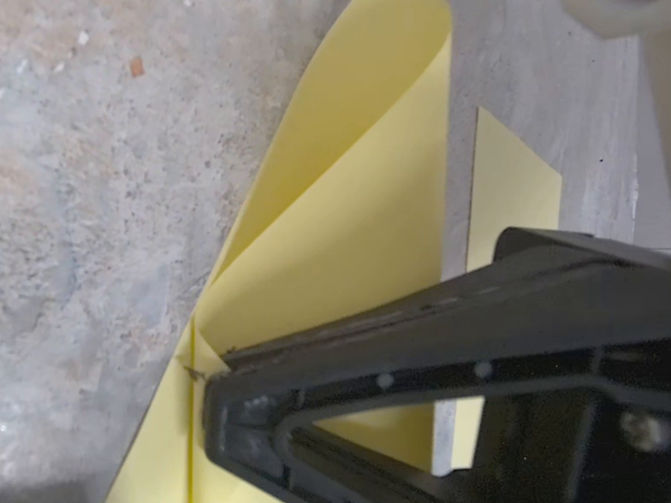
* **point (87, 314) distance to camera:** 8.2 cm
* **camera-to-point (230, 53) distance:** 10.9 cm
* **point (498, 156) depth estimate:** 26.3 cm
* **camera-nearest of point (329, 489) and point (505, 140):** point (329, 489)
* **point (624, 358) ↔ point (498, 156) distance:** 16.6 cm
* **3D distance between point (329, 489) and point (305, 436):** 0.9 cm
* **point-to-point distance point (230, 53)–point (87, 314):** 5.6 cm
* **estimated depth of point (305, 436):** 11.2 cm
